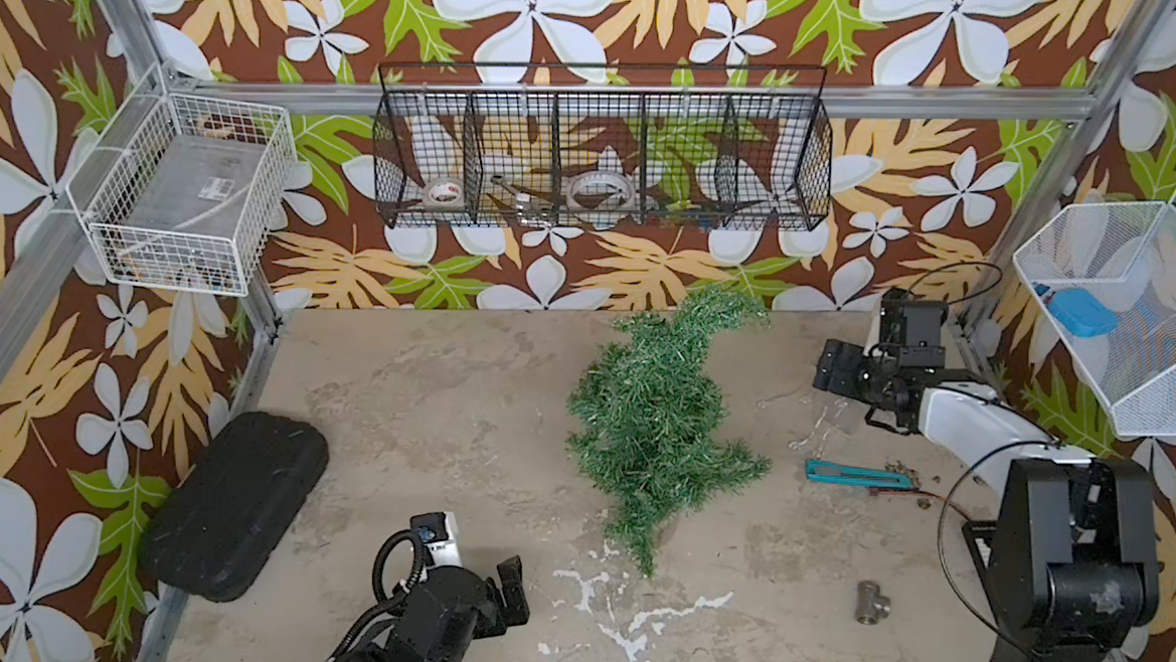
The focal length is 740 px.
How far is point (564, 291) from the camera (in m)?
1.246
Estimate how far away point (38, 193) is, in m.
0.747
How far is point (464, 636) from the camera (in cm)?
67.1
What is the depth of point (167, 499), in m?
0.948
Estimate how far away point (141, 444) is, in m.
0.925
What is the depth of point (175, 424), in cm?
100.5
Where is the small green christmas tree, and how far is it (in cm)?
(650, 409), 70.1 cm
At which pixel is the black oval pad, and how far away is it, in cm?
(211, 534), 90.9 cm
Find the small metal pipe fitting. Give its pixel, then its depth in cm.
(871, 605), 90.1 cm
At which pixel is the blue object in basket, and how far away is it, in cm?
(1078, 309), 87.7 cm
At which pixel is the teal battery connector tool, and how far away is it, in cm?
(835, 474), 103.2 cm
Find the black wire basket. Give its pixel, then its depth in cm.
(475, 147), 98.4 cm
